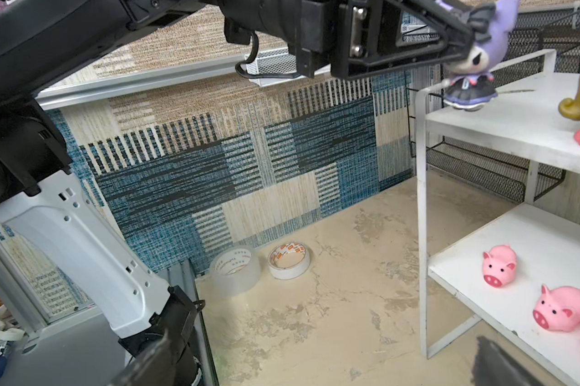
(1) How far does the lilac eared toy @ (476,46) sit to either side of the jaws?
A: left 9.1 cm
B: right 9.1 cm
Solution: B
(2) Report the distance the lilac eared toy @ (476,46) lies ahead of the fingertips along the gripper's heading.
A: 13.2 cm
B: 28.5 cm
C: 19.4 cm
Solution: A
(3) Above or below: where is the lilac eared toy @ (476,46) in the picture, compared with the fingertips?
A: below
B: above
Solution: B
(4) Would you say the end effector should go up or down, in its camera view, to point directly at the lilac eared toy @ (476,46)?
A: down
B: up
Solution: B
